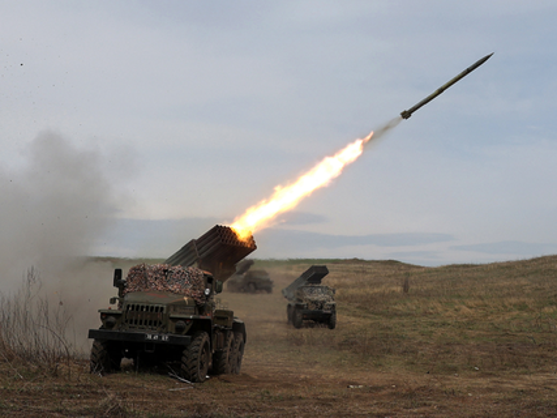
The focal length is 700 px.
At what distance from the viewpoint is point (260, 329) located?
31723 millimetres

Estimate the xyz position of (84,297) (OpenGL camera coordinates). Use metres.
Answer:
(-7.98, -3.62, -28.66)

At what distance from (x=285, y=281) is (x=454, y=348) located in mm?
25521

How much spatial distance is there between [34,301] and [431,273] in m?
48.9

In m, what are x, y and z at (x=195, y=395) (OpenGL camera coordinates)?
(-1.58, -3.53, -13.30)

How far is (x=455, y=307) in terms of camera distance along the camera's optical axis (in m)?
39.5

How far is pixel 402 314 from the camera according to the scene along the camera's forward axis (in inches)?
1514

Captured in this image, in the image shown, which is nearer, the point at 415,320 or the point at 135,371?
the point at 135,371

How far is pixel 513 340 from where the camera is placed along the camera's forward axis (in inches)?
1098

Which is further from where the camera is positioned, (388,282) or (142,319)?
(388,282)

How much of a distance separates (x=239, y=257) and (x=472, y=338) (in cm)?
1106

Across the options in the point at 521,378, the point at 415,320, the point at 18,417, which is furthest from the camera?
the point at 415,320

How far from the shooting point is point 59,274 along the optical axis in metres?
29.5

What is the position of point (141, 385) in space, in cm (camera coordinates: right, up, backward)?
(-271, -349, -1383)

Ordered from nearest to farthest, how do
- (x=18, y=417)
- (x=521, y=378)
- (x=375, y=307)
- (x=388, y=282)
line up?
1. (x=18, y=417)
2. (x=521, y=378)
3. (x=375, y=307)
4. (x=388, y=282)

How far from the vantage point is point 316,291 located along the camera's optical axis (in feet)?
107

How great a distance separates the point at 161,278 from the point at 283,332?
49.3ft

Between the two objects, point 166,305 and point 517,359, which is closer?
point 166,305

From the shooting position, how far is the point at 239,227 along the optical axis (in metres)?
23.7

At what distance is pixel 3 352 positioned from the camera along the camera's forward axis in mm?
14249

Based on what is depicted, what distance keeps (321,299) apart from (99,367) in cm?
1803

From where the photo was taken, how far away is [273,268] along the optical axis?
158ft

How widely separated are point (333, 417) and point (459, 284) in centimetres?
4571
